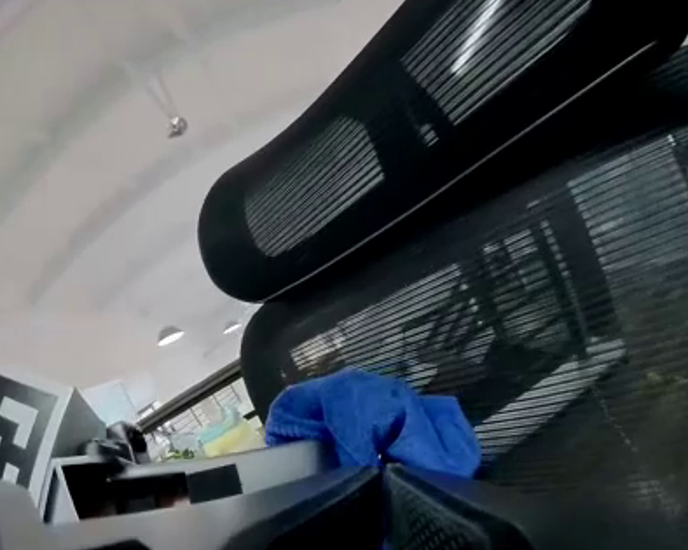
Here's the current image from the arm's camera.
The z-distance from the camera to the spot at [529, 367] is 109 millimeters.
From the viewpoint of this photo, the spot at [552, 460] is 91 millimeters away.
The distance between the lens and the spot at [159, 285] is 4713 millimeters.
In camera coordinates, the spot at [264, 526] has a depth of 50 millimeters.
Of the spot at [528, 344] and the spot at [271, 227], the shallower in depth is the spot at [528, 344].
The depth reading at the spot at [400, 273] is 161 millimeters.
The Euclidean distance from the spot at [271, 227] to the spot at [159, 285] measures 5678 millimeters.
